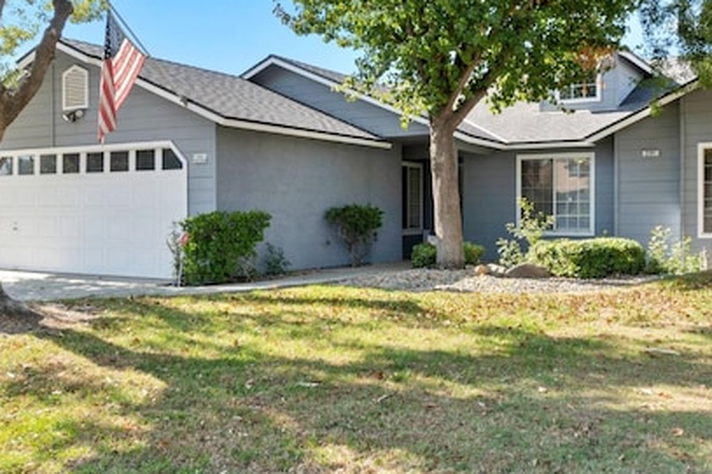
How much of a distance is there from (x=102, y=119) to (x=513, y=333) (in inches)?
334

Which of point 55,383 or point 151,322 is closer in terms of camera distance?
point 55,383

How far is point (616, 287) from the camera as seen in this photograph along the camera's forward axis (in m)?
11.4

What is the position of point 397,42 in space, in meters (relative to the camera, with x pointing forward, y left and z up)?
(12.82, -0.74, 3.38)

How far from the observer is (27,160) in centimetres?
1651

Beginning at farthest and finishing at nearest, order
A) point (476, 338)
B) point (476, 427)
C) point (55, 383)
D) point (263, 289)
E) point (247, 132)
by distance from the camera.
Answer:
point (247, 132)
point (263, 289)
point (476, 338)
point (55, 383)
point (476, 427)

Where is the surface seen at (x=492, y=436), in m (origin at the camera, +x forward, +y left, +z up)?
(4.66, -0.87, -1.27)

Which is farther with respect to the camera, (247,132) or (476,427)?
(247,132)

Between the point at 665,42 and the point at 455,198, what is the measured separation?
471cm

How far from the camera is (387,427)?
491 cm

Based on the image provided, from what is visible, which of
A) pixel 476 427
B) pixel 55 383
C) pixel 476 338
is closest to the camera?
pixel 476 427

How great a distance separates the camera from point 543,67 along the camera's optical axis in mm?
13300

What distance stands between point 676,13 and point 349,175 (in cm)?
773

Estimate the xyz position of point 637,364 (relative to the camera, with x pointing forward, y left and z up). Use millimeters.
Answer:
(6574, -2581, -1172)

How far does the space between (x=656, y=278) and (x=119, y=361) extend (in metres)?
9.20

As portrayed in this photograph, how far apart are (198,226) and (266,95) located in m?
5.67

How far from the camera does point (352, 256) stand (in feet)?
55.0

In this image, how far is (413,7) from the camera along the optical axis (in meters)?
12.0

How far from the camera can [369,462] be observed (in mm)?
4330

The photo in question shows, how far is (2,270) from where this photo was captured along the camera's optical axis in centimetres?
1648

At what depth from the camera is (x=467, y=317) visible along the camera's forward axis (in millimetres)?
9137

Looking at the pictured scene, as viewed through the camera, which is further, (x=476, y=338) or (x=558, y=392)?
(x=476, y=338)

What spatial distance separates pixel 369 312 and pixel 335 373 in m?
3.19
